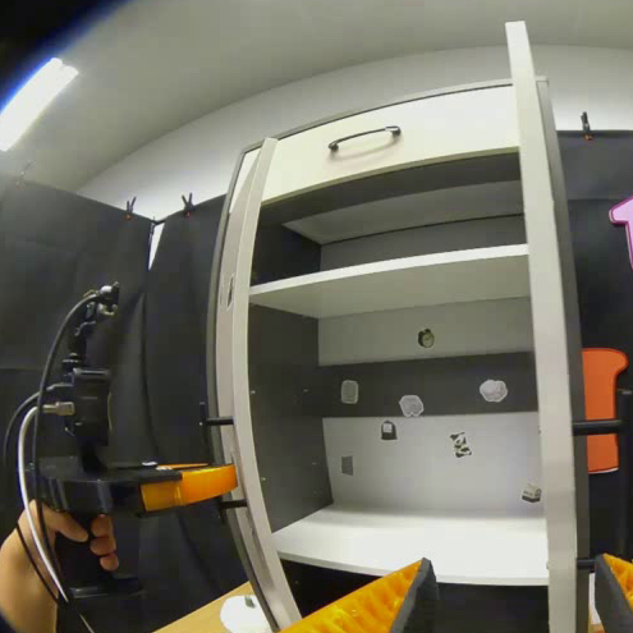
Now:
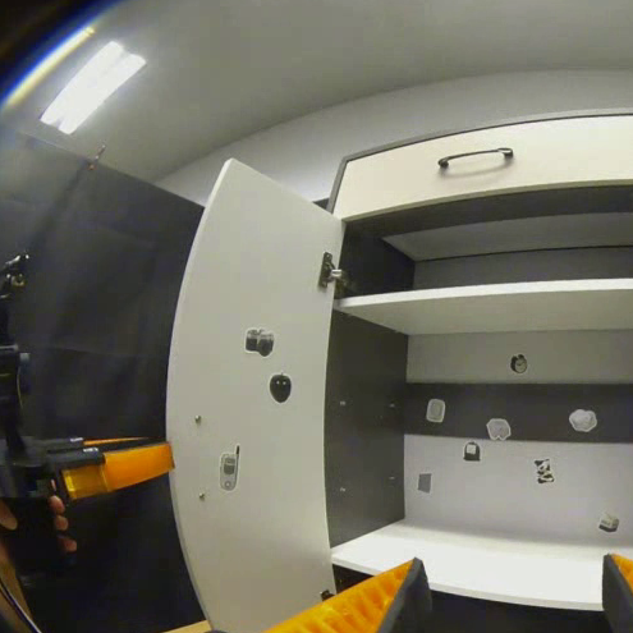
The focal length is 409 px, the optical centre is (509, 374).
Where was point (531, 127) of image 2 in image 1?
[419, 104]
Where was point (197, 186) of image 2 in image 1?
[116, 190]
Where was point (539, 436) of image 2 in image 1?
[451, 410]
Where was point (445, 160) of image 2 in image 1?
[335, 143]
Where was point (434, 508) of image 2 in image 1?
[359, 490]
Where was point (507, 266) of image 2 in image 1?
[407, 243]
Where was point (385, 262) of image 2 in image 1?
[289, 248]
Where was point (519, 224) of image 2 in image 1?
[412, 200]
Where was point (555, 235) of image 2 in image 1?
[450, 209]
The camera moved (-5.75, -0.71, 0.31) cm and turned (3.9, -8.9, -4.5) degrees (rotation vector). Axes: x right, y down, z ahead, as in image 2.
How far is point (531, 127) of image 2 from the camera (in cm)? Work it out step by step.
Same point in image 1: (419, 104)
Lens distortion: too large to triangulate
Depth ≈ 54.9 cm
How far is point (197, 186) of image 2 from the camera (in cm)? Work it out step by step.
Same point in image 1: (116, 190)
Lens distortion: too large to triangulate
Depth ≈ 206.8 cm
